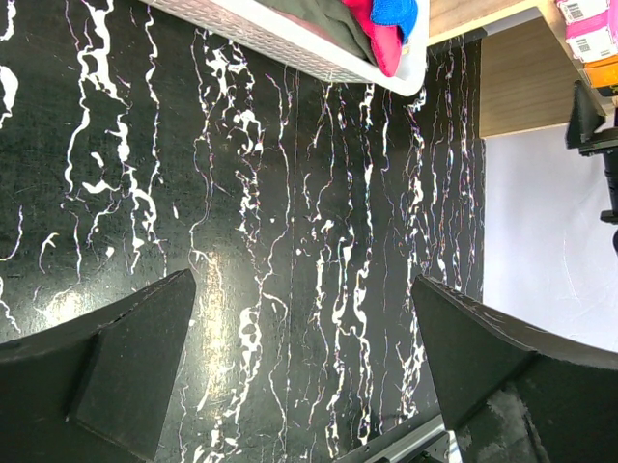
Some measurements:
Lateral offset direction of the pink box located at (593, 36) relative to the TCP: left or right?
Right!
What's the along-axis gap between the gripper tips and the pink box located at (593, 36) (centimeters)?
It's 28.2 cm.
